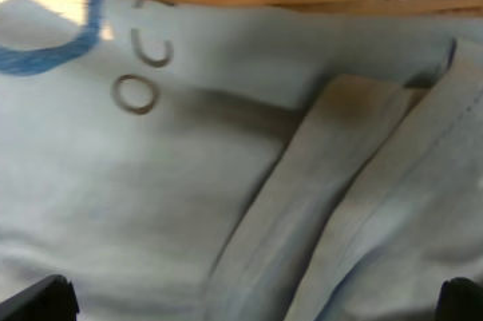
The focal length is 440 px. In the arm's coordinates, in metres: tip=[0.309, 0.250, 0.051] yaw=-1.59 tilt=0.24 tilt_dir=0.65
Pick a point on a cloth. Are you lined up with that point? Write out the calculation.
Cloth: pixel (261, 165)
Going straight down, the gripper lands at: (276, 220)
Gap right in the picture ≈ -0.006 m
Gap up in the picture ≈ 0.016 m
Picture right, in the arm's axes = (cos(yaw), sin(yaw)) = (cos(-1.59), sin(-1.59)) = (-0.019, -1.000)
Picture up, in the arm's axes = (-sin(yaw), cos(yaw)) = (1.000, -0.019)
Move = gap right × picture right + gap up × picture up = -0.006 × (-0.019, -1.000) + 0.016 × (1.000, -0.019) = (0.016, 0.006) m
Target = tip + move = (0.309, 0.250) + (0.016, 0.006) = (0.325, 0.256) m
Length of the move = √(0.016² + 0.006²) = 0.017 m
Lined up (within 0.02 m)? 0.017 < 0.02, so yes
